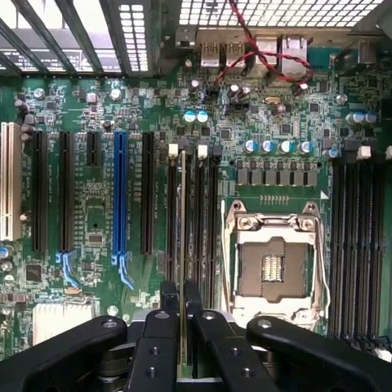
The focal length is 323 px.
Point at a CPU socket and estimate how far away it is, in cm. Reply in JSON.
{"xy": [275, 265], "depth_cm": 24.2}
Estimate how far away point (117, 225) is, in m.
0.234
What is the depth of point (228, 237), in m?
0.241
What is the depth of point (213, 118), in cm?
24.2
